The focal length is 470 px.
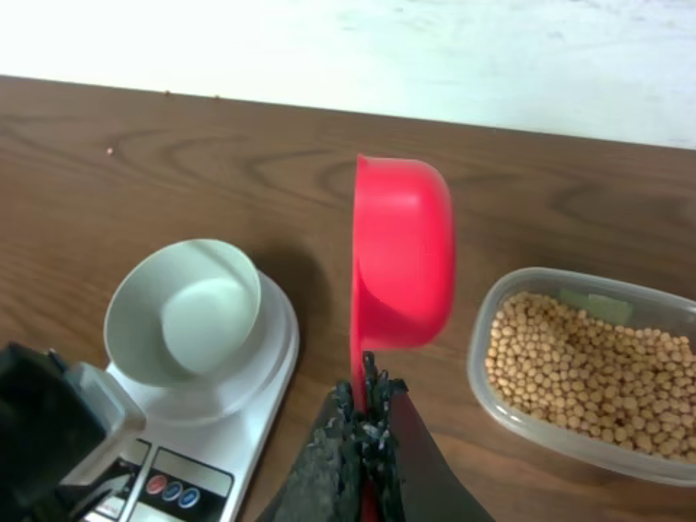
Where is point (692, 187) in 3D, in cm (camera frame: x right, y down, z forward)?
(32.8, -7.0, 44.0)

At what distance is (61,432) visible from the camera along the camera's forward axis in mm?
208

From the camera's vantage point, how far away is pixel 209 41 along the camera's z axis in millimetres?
537

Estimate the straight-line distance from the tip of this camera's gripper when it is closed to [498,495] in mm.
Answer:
284

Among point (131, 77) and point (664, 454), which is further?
point (131, 77)

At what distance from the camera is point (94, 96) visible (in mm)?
649

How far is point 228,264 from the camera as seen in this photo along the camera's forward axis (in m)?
0.379

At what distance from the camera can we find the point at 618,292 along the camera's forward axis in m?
0.317

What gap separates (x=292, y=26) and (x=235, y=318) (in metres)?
0.310

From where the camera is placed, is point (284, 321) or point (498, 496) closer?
point (498, 496)

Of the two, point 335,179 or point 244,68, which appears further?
point 244,68

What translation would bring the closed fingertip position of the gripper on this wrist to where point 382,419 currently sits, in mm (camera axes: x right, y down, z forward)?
(5, -7, -14)

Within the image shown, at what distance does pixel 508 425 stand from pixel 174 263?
10.78 inches

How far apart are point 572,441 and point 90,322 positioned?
41.9 cm

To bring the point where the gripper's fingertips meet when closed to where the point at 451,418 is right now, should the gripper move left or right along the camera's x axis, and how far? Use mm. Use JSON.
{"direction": "right", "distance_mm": 78}

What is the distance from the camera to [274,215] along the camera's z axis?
0.489 metres

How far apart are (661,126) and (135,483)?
1.848ft

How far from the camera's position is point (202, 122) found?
58.6 cm

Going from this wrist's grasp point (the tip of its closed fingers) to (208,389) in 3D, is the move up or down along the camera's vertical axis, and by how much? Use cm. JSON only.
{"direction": "down", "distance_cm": 6.1}

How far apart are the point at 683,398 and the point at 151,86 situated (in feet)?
2.190

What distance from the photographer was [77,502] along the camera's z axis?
0.244 meters

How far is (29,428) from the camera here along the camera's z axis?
20.6cm

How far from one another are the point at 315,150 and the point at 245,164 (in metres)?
0.081

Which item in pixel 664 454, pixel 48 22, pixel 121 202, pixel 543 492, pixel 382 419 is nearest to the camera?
pixel 382 419

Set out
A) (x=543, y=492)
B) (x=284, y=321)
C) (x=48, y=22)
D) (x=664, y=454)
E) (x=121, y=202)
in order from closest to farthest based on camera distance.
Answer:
(x=664, y=454) → (x=543, y=492) → (x=284, y=321) → (x=121, y=202) → (x=48, y=22)

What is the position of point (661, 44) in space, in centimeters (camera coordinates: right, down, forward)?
(26.9, -18.6, 39.5)

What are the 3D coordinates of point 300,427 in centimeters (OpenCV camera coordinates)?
(-3.7, 13.0, 36.9)
